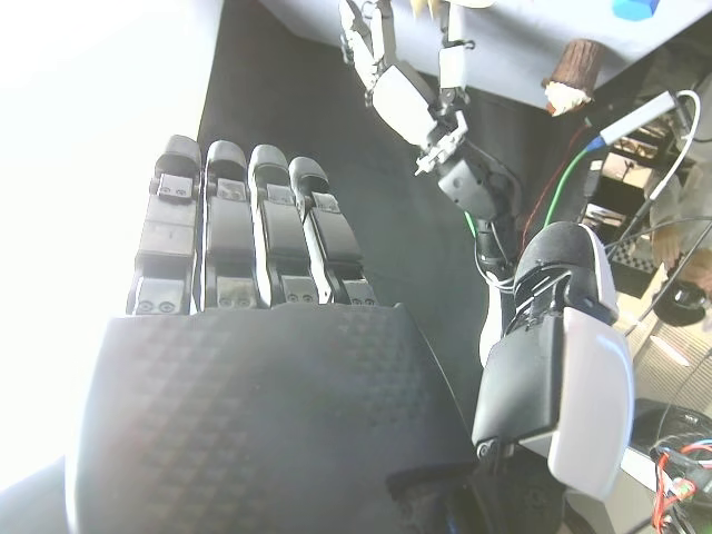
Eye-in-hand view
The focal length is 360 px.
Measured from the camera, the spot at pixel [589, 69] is 15.7 in away.
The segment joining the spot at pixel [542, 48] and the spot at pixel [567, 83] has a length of 3.1 in.
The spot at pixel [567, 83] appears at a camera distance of 16.0 in.
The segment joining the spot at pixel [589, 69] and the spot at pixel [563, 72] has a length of 1.1 in.
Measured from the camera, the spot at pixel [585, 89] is 15.9 in away.
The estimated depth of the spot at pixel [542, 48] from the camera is 17.4 in.
